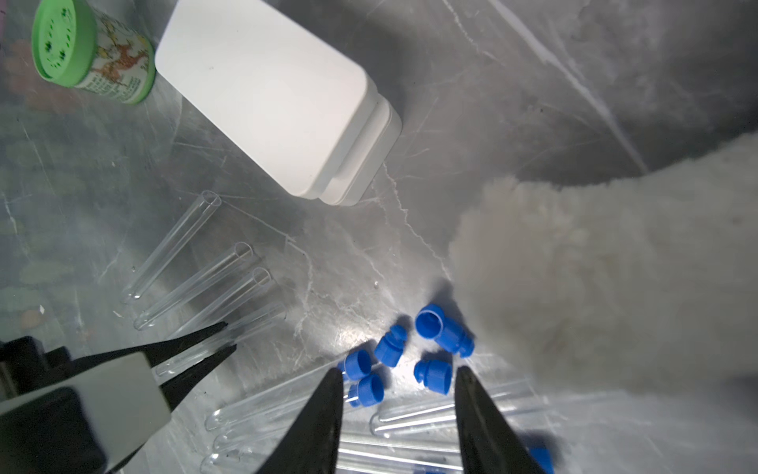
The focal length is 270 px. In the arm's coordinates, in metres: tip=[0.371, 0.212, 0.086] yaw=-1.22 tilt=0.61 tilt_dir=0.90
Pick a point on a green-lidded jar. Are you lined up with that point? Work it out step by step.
Green-lidded jar: pixel (83, 53)
Where the gripper would land if it went straight down: (426, 335)
Gap right in the image ≈ -0.260 m
Gap up in the image ≈ 0.180 m
Image right, in the arm's axes = (cos(yaw), sin(yaw)) = (cos(-1.22), sin(-1.22)) = (0.344, -0.939)
Image up, in the arm's axes = (-sin(yaw), cos(yaw)) = (0.939, 0.344)
Move = gap right × image right + gap up × image up = -0.260 × (0.344, -0.939) + 0.180 × (0.939, 0.344) = (0.080, 0.306) m
New position = tip + move = (0.371, 0.212) + (0.080, 0.306) = (0.451, 0.518) m
Distance to move = √(0.080² + 0.306²) = 0.316 m
Lined up (within 0.02 m)? 0.316 ≥ 0.02, so no
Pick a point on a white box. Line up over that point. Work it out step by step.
White box: pixel (266, 90)
Where the gripper would land if it went straight down: (426, 335)
Gap right in the image ≈ -0.073 m
Gap up in the image ≈ 0.120 m
Image right, in the arm's axes = (cos(yaw), sin(yaw)) = (cos(-1.22), sin(-1.22)) = (0.344, -0.939)
Image up, in the arm's axes = (-sin(yaw), cos(yaw)) = (0.939, 0.344)
Move = gap right × image right + gap up × image up = -0.073 × (0.344, -0.939) + 0.120 × (0.939, 0.344) = (0.088, 0.110) m
New position = tip + move = (0.371, 0.212) + (0.088, 0.110) = (0.459, 0.322) m
Distance to move = √(0.088² + 0.110²) = 0.141 m
Lined up before moving (within 0.02 m)? 0.141 ≥ 0.02, so no
